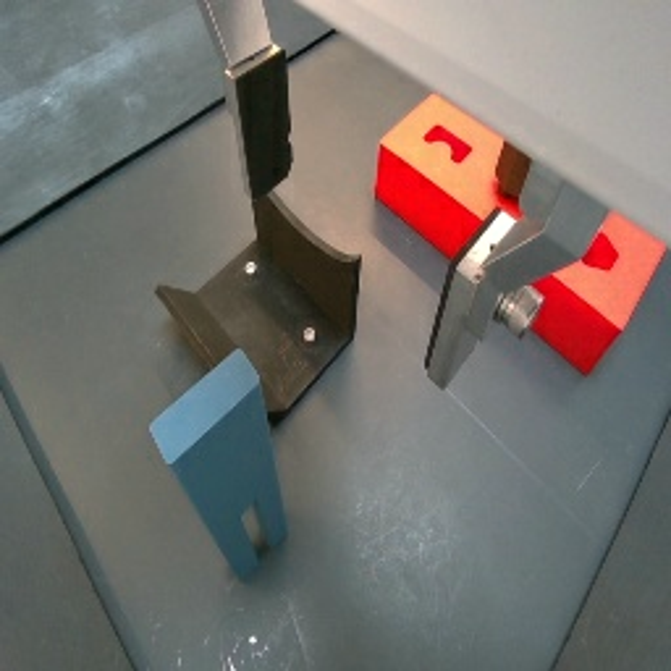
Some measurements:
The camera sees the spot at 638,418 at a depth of 314 millimeters.
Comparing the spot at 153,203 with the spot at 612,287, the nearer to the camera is the spot at 612,287.
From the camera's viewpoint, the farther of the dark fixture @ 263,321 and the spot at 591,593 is the dark fixture @ 263,321.
